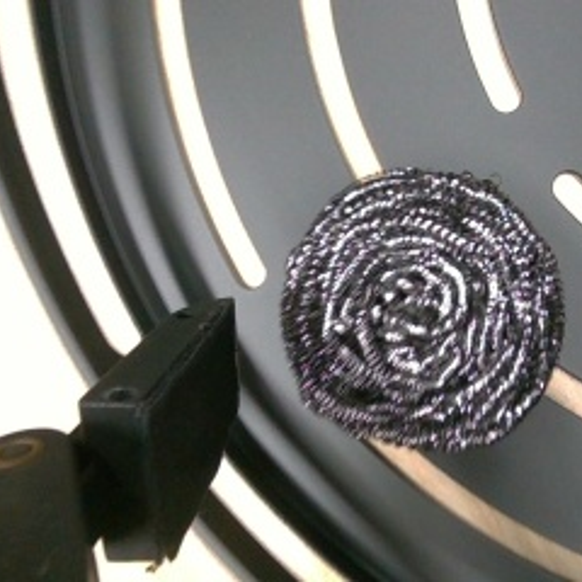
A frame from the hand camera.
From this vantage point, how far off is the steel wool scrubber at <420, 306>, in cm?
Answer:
It's 10.4 centimetres away.
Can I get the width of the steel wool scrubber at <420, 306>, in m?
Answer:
I'd say 0.057 metres.
